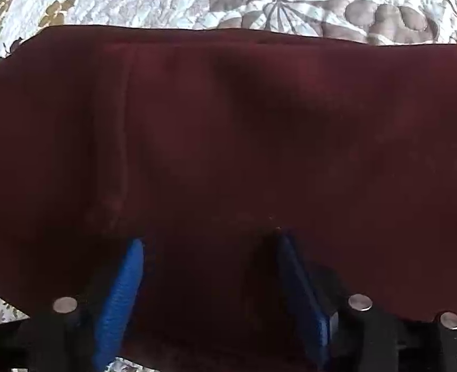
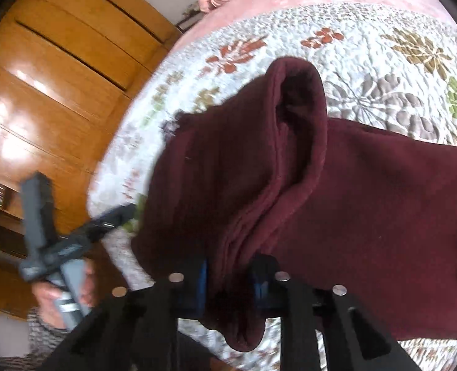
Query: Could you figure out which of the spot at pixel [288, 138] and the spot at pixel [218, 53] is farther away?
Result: spot at pixel [218, 53]
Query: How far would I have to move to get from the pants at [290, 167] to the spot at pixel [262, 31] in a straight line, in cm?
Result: 39.6
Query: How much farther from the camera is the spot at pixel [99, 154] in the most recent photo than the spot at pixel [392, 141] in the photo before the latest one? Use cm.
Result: 123.2
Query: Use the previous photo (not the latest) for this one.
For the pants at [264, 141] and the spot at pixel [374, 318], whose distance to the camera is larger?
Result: pants at [264, 141]
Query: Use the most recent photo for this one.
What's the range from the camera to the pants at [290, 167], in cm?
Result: 12.5
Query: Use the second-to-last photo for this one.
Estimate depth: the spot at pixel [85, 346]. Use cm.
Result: 6.7
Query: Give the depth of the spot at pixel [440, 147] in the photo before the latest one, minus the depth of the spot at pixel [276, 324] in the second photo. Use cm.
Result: -2.2
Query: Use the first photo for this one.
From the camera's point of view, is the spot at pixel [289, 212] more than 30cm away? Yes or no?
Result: no
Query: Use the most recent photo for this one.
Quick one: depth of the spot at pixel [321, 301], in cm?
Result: 6.3
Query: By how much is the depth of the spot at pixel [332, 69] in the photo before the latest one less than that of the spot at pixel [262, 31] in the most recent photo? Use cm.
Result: 20.0
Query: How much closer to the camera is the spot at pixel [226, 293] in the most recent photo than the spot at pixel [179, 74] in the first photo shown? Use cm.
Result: 3.4
